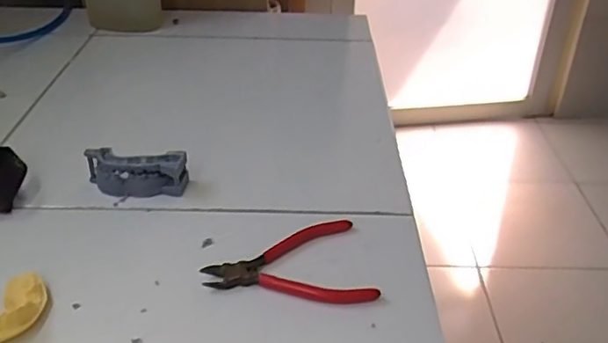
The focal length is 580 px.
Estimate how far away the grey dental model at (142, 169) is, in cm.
52.1
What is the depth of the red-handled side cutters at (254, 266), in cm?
44.7
